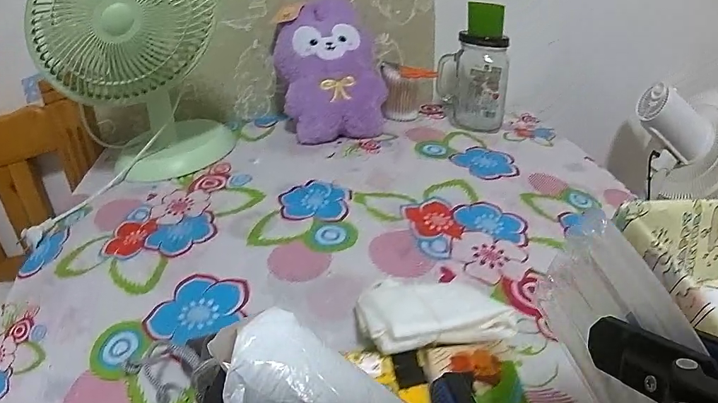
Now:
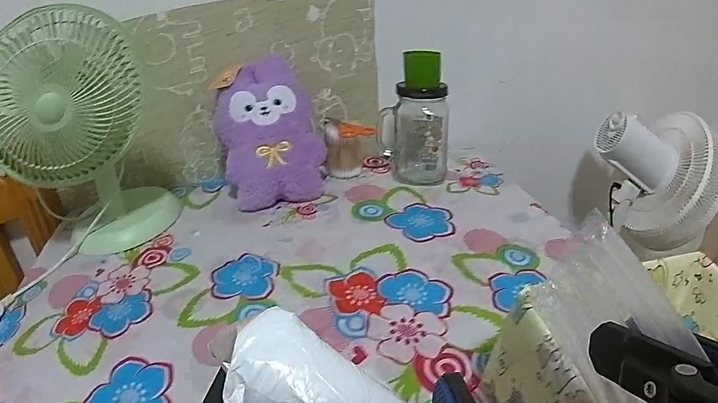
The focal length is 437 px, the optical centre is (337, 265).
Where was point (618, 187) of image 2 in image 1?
[656, 155]
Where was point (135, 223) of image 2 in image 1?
[187, 151]
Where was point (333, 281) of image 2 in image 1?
[408, 208]
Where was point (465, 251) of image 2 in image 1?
[532, 191]
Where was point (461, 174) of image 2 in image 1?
[515, 126]
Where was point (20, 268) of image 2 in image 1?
[50, 205]
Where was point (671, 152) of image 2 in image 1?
[708, 127]
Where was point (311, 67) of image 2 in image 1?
[371, 11]
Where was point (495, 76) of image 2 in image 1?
[545, 37]
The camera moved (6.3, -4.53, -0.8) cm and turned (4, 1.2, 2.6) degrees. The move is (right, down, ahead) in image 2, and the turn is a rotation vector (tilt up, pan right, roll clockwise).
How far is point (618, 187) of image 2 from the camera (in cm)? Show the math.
In image 1: (656, 155)
Lens distortion: too large to triangulate
Depth ≈ 68.3 cm
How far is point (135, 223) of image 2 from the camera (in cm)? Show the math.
In image 1: (187, 151)
Lens distortion: too large to triangulate
Depth ≈ 53.0 cm
